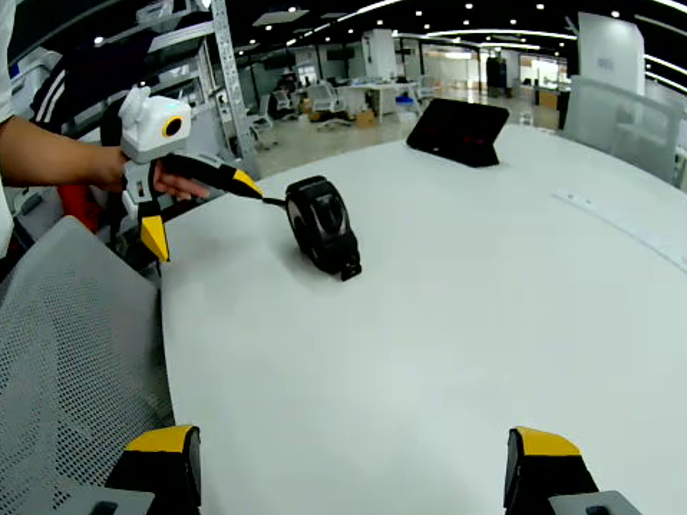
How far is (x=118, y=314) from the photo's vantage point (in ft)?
0.813

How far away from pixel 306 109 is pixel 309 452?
5375 mm

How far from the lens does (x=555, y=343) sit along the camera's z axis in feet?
0.627

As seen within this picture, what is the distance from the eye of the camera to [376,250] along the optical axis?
32.7 centimetres

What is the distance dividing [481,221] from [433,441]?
280 mm

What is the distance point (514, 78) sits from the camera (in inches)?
167.57

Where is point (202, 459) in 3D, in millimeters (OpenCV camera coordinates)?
(-96, 133, 155)

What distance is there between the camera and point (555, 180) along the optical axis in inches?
17.70

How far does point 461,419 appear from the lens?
162mm

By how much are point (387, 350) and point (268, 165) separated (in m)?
3.294

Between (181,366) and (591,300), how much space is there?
38.4 cm

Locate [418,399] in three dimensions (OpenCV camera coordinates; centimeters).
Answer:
(4.9, 9.3, 18.0)

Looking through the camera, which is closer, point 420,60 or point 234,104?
point 234,104

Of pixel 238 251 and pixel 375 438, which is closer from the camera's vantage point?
pixel 375 438

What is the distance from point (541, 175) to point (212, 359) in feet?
1.929

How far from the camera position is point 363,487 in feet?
0.445

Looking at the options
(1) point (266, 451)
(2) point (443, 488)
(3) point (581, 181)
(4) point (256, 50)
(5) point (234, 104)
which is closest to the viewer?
(2) point (443, 488)

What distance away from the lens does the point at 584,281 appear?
0.239 metres

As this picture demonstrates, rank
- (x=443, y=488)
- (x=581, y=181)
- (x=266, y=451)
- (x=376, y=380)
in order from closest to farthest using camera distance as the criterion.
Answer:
(x=443, y=488), (x=266, y=451), (x=376, y=380), (x=581, y=181)

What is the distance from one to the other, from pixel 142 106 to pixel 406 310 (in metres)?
0.335

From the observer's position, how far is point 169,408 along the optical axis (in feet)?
0.728

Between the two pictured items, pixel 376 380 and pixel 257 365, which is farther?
pixel 257 365

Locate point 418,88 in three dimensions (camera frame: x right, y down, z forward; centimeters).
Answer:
(126.2, -297.7, 461.1)
